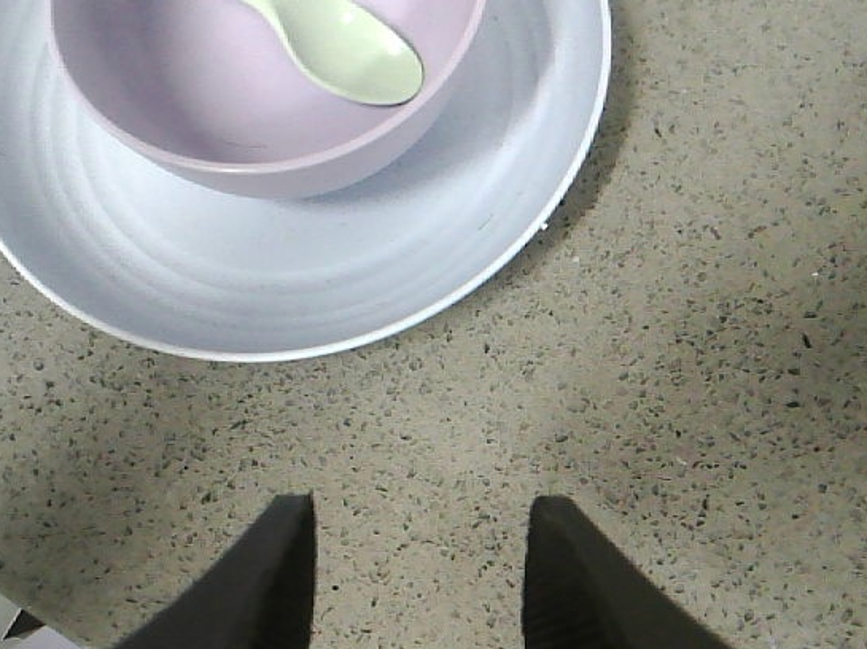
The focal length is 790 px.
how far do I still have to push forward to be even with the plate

6.1 inches

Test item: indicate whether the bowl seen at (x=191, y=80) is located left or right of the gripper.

left

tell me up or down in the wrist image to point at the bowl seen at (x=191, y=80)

up

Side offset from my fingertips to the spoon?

left by 1.2 inches

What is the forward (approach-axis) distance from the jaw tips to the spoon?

7.6 inches

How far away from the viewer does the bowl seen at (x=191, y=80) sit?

11.0 inches

